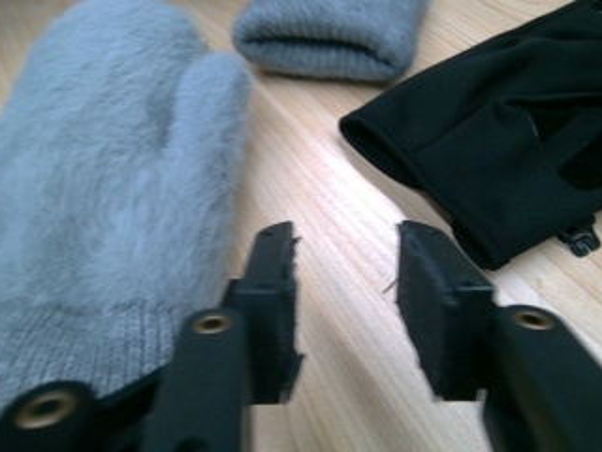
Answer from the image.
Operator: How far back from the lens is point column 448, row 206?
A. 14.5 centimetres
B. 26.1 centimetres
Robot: A
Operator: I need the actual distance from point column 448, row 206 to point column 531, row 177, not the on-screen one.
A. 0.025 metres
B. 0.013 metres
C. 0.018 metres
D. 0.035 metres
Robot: D
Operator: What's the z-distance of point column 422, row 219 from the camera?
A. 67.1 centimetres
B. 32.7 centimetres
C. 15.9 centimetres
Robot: C
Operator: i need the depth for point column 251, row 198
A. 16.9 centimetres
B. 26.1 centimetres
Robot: A
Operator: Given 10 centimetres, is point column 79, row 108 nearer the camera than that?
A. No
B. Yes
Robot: A
